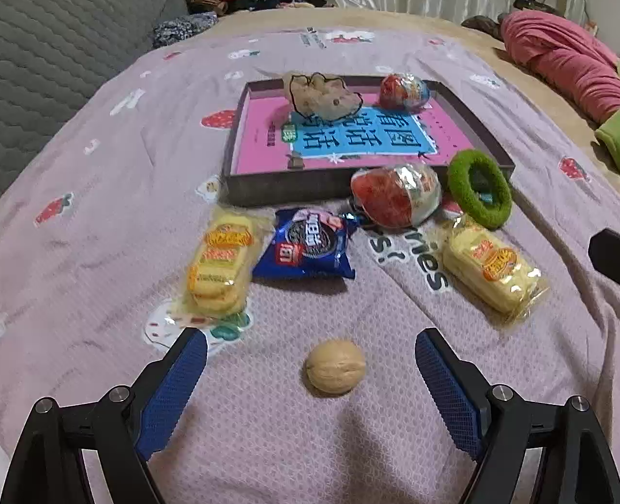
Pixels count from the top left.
Measured in 3D, the distance from the point at column 355, row 369 to the blue biscuit pack at column 307, row 249 is 9 cm.
The blue biscuit pack at column 307, row 249 lies at roughly 21 cm from the camera.
The beige scrunchie at column 321, row 94 is at a depth of 33 cm.
The straight-line distance between the shallow tray at column 270, row 193 and the pink book at column 357, row 140 is 13 cm.
Along the depth axis, the foil egg at column 403, row 89 lies beyond the walnut at column 334, row 374 by 19 cm.
The camera sees the point at column 412, row 406 at a depth of 15 cm.
distance from the foil egg at column 403, row 89 to the walnut at column 334, row 374 is roughly 36 cm
